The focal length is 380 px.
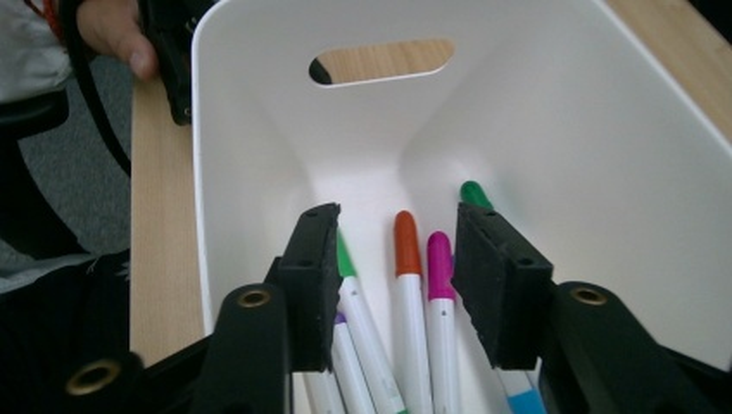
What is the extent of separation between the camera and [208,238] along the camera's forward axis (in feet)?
0.35

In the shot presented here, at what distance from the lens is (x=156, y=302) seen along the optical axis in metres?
0.24

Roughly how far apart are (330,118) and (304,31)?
63 mm

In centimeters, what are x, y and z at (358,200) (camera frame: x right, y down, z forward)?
(-0.5, -0.4, 27.4)

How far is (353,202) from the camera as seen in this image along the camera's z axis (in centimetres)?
27.3

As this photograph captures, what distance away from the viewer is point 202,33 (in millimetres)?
143

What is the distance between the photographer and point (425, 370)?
0.21 meters

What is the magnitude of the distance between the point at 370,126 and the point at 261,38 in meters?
0.10

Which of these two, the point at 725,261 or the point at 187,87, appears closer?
the point at 725,261

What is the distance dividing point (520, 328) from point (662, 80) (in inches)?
5.46

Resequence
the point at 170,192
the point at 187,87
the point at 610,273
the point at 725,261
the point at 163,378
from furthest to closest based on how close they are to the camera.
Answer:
the point at 170,192 > the point at 187,87 > the point at 610,273 > the point at 725,261 > the point at 163,378

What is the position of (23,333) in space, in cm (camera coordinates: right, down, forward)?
(-26.4, 9.8, 28.8)

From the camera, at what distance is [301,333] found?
7.5 centimetres

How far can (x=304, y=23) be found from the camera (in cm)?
17.2

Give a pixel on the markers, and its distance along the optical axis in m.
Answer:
(439, 273), 0.235 m

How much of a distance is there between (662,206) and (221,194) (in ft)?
0.60

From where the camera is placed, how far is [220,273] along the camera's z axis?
111 millimetres

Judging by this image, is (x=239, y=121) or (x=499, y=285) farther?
(x=239, y=121)
